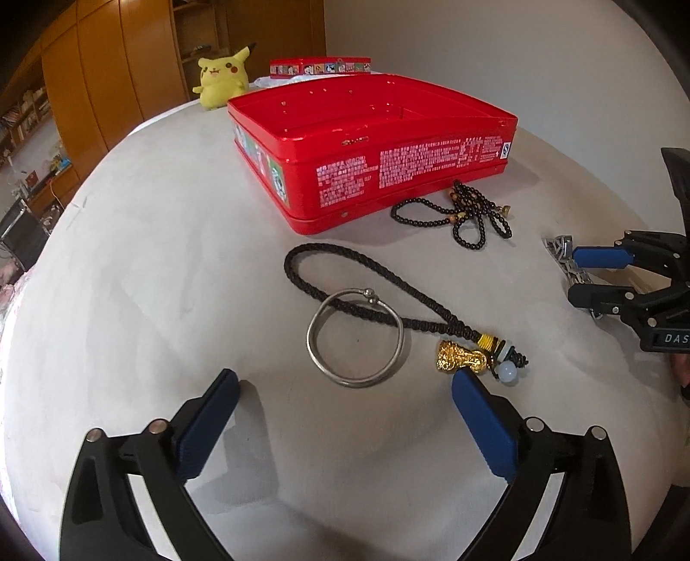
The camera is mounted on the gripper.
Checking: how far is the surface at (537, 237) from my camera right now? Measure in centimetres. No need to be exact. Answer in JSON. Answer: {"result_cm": 17}
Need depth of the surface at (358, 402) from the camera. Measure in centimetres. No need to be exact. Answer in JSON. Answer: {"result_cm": 11}
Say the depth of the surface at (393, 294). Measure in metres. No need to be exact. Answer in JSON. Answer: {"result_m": 0.14}
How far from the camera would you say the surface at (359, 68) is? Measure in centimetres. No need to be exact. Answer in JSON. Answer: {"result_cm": 57}
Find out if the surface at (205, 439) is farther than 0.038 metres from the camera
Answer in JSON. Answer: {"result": true}
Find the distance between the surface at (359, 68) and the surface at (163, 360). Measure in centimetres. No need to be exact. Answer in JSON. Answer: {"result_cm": 85}
